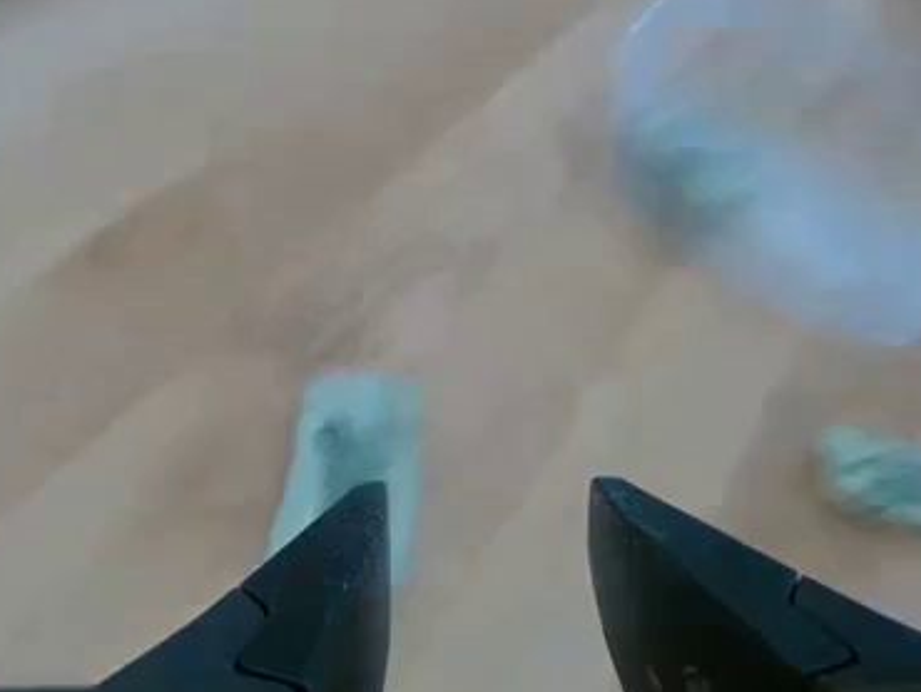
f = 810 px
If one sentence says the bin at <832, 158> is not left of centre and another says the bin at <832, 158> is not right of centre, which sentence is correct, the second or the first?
the first
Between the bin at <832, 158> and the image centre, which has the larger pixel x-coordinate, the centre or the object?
the object
